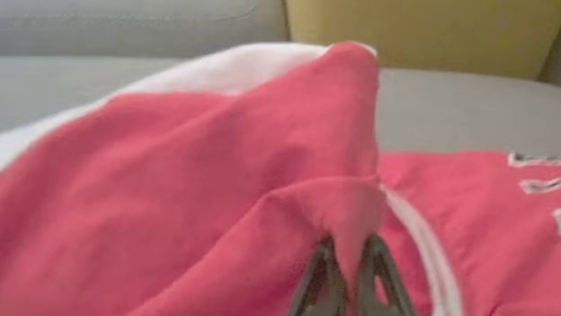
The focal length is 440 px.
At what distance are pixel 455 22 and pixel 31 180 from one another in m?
0.457

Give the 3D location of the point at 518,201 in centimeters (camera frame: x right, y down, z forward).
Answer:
(11.4, 2.0, 19.9)

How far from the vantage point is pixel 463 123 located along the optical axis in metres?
0.321

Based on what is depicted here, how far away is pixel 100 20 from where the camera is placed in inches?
21.06

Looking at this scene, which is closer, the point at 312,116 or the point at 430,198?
the point at 312,116

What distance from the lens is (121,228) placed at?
117 millimetres

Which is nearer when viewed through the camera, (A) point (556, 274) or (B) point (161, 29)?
(A) point (556, 274)

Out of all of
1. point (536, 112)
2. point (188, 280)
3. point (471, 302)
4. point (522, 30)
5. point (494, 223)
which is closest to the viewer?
point (188, 280)

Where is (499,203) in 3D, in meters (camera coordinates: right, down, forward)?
(0.104, 0.021, 0.199)

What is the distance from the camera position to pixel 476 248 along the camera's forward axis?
18.3 cm

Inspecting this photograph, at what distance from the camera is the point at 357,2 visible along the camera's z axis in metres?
0.472

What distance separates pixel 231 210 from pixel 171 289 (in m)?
0.025

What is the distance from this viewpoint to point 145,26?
539mm

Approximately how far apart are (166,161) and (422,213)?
5.04 inches

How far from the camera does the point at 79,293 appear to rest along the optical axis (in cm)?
11.7

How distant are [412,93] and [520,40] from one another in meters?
0.225

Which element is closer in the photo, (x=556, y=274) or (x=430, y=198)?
(x=556, y=274)

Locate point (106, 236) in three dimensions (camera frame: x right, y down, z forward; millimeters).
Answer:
(-44, 20, 117)

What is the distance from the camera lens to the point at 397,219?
7.49 inches

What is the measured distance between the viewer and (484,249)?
7.14 inches

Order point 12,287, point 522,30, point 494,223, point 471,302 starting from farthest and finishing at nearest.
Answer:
point 522,30 → point 494,223 → point 471,302 → point 12,287

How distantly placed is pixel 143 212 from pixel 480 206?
15.2 cm

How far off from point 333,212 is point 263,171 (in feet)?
0.082
